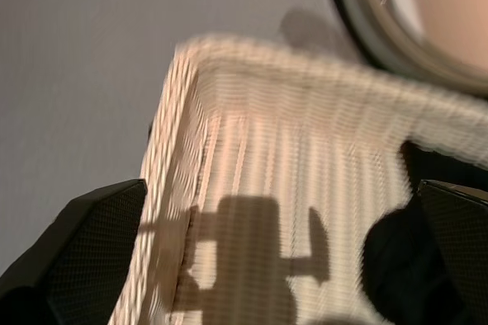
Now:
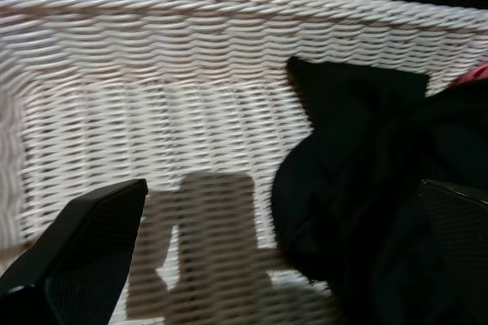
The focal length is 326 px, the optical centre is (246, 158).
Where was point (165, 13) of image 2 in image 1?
[328, 90]
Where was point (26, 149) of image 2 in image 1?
[203, 156]
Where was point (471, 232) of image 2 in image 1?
on the gripper
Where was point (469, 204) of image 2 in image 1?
on the gripper
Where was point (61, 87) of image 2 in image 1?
[233, 117]
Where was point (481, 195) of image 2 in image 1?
on the gripper
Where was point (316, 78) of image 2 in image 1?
[422, 163]
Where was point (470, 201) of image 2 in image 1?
on the gripper
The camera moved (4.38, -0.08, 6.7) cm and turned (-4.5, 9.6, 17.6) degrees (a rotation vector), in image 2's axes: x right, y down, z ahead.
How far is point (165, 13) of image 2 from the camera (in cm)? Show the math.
Same point in image 1: (328, 90)
Lens distortion: small
Without the rotation = (328, 90) rotated by (4.5, -9.6, -17.6) degrees = (246, 51)
Shift in x = 246 - 165 = 81 px
Pixels from centre = 246 - 246 = 0 px
Depth = (focal length * move right - pixels from centre * move ahead) / shift = (326 * 4.38 - 0 * 6.7) / 81 = (1427.88 - 0) / 81 = 1427.88 / 81 = 17.6 cm
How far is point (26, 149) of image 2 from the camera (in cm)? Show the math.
Same point in image 1: (203, 156)
Lens distortion: small
Without the rotation = (203, 156) rotated by (4.5, -9.6, -17.6) degrees = (144, 152)
Shift in x = 144 - 26 = 118 px
Pixels from centre = 144 - 246 = -102 px
Depth = (focal length * move right - pixels from centre * move ahead) / shift = (326 * 4.38 - (-102) * 6.7) / 118 = (1427.88 - (-683.4)) / 118 = 2111.28 / 118 = 17.9 cm
